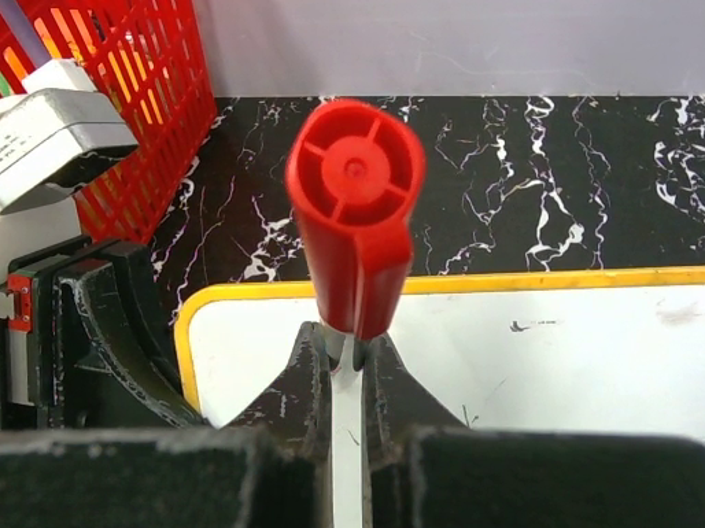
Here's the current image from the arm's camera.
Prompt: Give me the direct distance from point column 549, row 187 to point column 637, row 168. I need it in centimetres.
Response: 8.0 centimeters.

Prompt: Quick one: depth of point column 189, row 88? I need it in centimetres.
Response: 50.8 centimeters.

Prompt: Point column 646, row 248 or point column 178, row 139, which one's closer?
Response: Point column 646, row 248.

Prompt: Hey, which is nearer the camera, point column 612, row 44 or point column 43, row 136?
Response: Point column 43, row 136.

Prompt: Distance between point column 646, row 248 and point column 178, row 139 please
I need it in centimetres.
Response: 41.2 centimeters.

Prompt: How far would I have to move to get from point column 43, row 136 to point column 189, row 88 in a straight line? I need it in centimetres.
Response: 36.5 centimeters.

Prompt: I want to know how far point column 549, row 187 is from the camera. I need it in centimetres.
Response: 46.1 centimeters.

